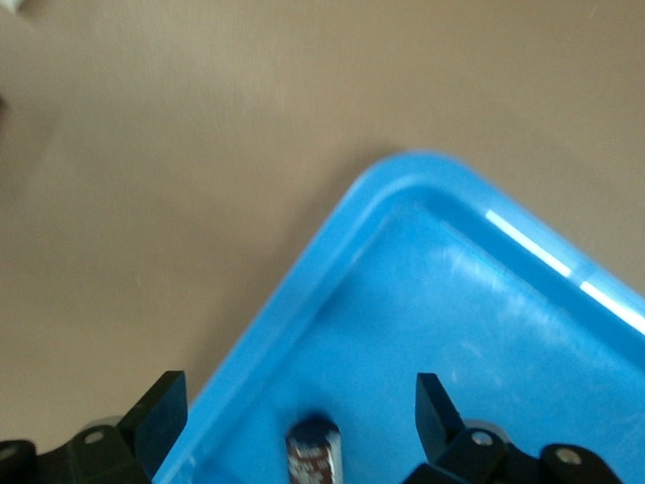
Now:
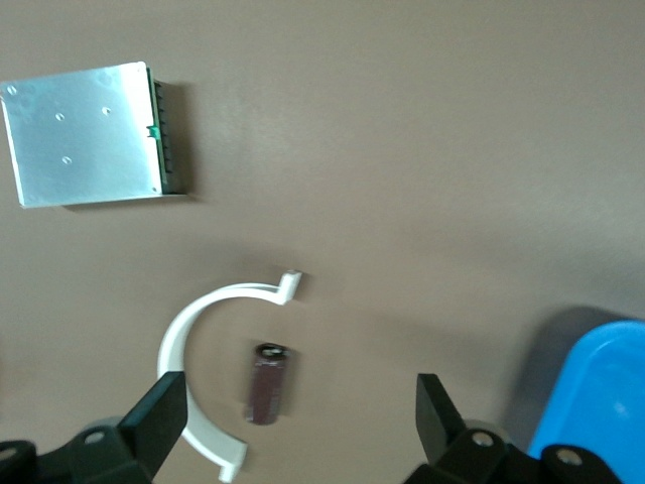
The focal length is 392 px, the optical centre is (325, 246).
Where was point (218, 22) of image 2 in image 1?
out of view
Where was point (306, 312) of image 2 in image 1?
[29, 36]
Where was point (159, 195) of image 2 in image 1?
out of view
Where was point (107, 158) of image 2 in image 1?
out of view
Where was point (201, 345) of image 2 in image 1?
out of view
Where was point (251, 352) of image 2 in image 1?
out of view
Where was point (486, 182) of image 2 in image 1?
out of view
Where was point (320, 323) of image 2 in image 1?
[46, 61]
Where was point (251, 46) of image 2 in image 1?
out of view
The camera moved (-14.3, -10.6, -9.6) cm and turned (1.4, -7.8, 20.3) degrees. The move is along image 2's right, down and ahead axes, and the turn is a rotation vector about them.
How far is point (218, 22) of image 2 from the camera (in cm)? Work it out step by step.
In image 1: out of view, so can't triangulate
Depth: about 30.7 cm
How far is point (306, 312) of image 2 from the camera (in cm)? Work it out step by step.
In image 1: (29, 36)
Lens distortion: small
Corrected for the turn = (29, 36) rotated by (-1.4, 7.8, -20.3) degrees = (61, 162)
Parallax in x = 61 - 306 = -245 px
Pixels from centre = 61 - 325 = -264 px
Depth = (focal length * move right - pixels from centre * move ahead) / parallax = (392 * (-14.3) - (-264) * (-9.6)) / (-245) = (-5605.6 - 2534.4) / (-245) = -8140 / (-245) = 33.2 cm
